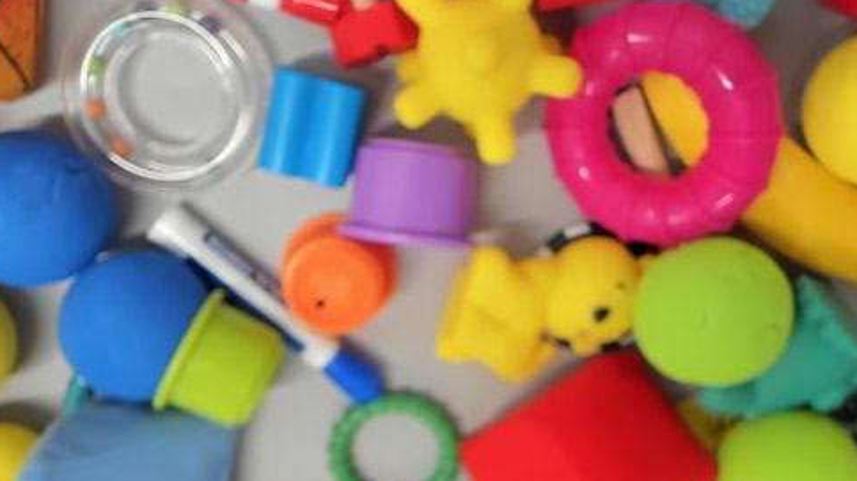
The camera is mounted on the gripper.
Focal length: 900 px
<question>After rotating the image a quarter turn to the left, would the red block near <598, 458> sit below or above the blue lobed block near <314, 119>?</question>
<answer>above</answer>
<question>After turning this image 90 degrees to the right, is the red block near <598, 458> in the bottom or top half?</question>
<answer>bottom</answer>
